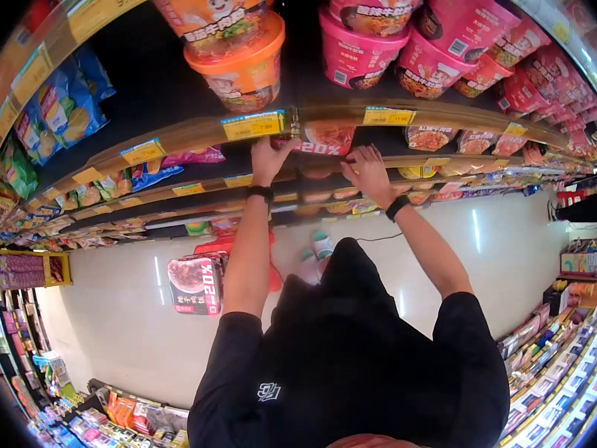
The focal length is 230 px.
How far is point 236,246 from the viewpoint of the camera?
15.81 inches

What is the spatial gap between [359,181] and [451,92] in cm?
28.3

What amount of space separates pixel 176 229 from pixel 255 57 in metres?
1.333

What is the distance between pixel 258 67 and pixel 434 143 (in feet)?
1.668

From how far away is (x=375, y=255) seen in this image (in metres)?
4.150

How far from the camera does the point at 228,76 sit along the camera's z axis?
0.197m

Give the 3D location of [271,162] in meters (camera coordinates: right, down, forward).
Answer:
(-0.060, -0.134, 0.486)

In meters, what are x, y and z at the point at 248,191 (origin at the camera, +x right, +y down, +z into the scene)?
(-0.106, -0.069, 0.473)

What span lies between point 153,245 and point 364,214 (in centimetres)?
145.4

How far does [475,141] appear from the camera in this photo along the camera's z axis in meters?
0.474

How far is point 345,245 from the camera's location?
0.922m

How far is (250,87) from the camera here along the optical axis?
8.94 inches

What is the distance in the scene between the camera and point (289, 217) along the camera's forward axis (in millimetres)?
1361

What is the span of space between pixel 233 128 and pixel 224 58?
131mm

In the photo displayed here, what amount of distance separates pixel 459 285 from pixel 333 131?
0.388 meters

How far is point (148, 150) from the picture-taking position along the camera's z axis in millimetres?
305

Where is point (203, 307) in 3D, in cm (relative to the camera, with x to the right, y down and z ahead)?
(-28.4, 24.8, 60.4)

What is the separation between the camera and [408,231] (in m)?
0.415
